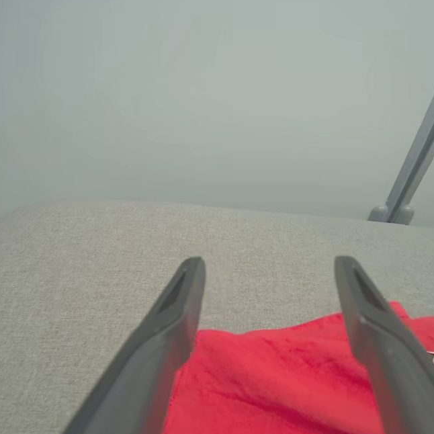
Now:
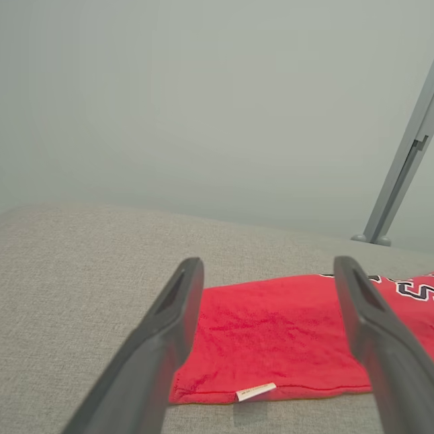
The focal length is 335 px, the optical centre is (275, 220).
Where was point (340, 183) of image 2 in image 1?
[361, 151]
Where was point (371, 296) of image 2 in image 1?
on the gripper
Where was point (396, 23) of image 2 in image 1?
out of view
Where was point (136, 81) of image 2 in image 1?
[126, 47]
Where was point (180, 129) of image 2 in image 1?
[181, 101]
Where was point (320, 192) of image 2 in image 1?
[339, 163]
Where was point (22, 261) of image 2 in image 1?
[23, 296]
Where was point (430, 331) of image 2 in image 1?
out of view
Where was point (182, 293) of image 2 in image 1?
on the gripper
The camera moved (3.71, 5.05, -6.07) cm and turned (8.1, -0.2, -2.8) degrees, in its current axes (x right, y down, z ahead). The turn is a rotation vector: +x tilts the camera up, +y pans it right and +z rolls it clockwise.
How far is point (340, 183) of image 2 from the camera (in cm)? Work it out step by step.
In image 1: (361, 151)
Lens distortion: small
Without the rotation = (361, 151) rotated by (-8.1, 0.2, 2.8) degrees = (363, 203)
Parallax in x = 363 - 340 = 23 px
Pixels from centre = 363 - 275 = 88 px
Depth = (focal length * move right - pixels from centre * move ahead) / parallax = (335 * 3.71 - 88 * (-6.07)) / 23 = (1242.85 - (-534.16)) / 23 = 1777.01 / 23 = 77.3 cm
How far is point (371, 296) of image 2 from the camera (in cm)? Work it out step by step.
In image 1: it moves with the camera, so can't triangulate
Estimated depth: about 8.6 cm
